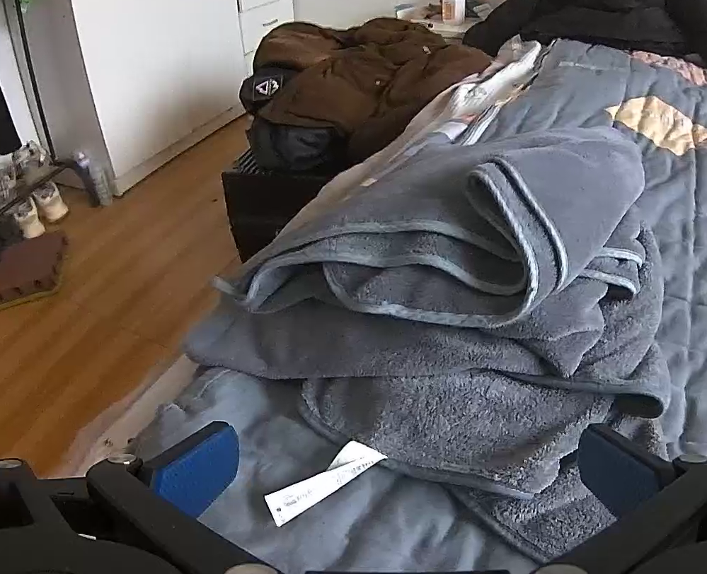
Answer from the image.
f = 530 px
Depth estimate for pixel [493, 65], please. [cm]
Roughly 113.5 cm
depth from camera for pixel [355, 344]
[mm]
Roughly 381 mm
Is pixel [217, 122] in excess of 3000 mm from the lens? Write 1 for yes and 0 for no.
0
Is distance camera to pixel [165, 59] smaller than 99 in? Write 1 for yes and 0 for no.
1
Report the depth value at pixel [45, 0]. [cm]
Roughly 127.9 cm
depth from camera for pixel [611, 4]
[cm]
Roughly 118.6 cm
